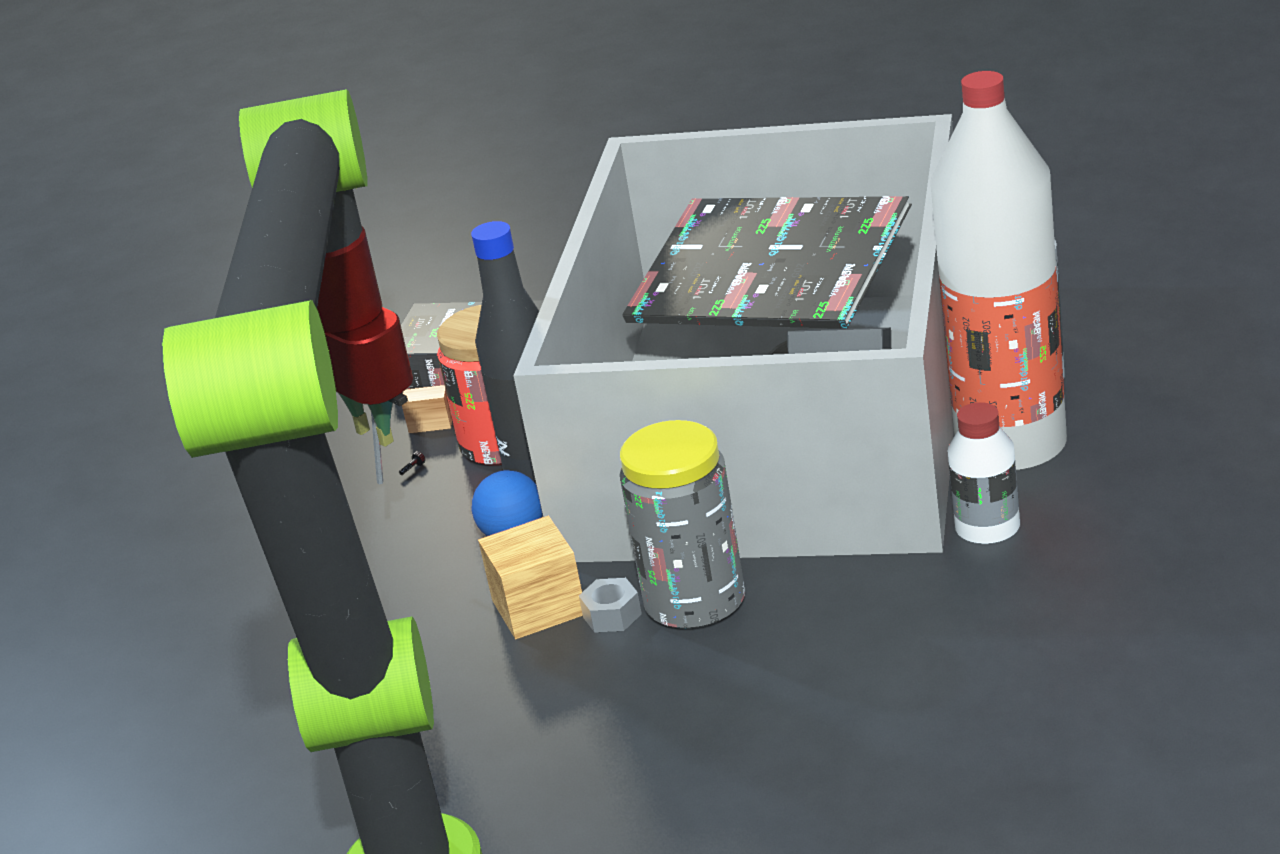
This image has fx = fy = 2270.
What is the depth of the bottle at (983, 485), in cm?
173.5
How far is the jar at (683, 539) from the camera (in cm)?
165.1
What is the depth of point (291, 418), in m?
1.14
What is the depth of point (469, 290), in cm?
216.0
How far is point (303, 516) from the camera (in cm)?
121.0
